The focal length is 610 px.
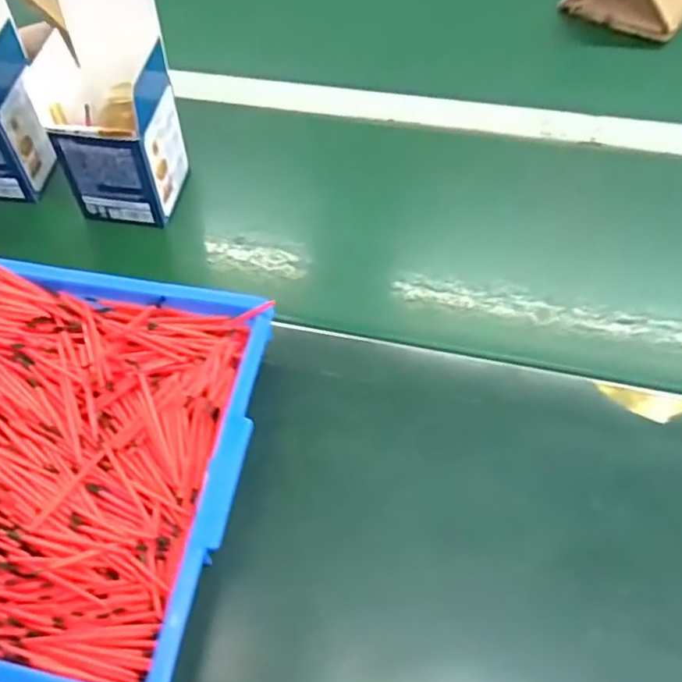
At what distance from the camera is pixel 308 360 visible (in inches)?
18.42

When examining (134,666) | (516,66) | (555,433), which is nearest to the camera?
(134,666)

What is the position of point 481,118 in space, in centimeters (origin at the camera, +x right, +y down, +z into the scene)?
(12.8, -20.5, 65.1)

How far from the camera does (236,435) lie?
38.4cm

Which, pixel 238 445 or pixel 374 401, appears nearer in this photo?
pixel 238 445

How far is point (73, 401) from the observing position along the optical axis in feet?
1.359

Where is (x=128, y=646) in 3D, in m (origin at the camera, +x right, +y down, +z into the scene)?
(-0.124, 0.179, 0.321)

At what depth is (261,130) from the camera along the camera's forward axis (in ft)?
2.826

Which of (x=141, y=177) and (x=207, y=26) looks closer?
(x=141, y=177)

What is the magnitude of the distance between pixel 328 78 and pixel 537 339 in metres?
0.497

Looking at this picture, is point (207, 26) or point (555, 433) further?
point (207, 26)

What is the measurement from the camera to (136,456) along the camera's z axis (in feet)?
1.318

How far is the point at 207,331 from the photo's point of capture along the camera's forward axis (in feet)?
1.471

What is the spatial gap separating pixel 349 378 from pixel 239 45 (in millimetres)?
553

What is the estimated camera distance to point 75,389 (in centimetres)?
41.7

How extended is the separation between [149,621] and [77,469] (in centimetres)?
12.0

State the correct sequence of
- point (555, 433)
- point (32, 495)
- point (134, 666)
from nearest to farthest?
point (134, 666) → point (32, 495) → point (555, 433)

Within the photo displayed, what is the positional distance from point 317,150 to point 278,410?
51.2 centimetres

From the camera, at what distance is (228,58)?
83.5 centimetres

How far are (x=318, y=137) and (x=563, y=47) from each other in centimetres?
28.7

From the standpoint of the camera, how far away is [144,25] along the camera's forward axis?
0.494 meters

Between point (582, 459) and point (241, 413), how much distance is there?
24.0 cm

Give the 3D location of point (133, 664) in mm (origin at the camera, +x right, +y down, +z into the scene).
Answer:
(-119, 186, 314)
